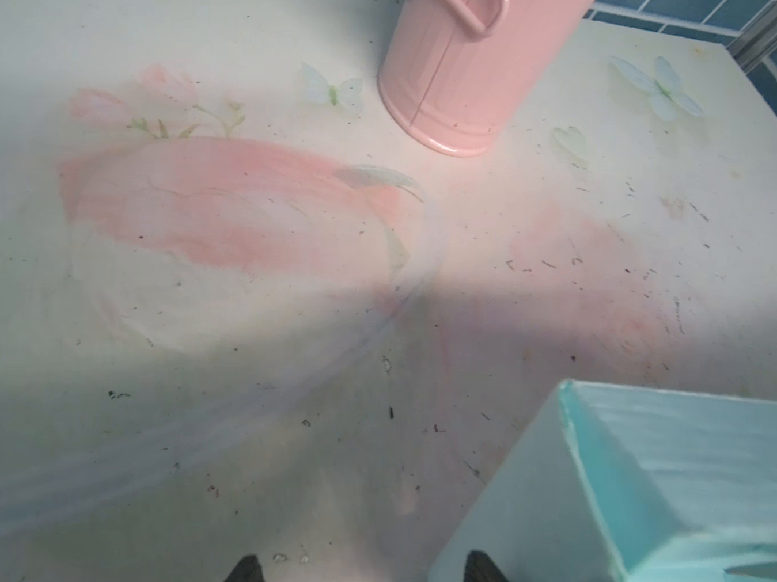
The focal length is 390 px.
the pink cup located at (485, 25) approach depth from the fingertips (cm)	18
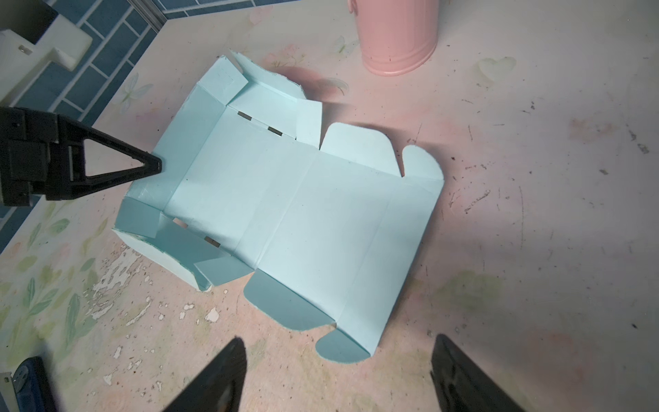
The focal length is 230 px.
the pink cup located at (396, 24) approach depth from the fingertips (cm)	23
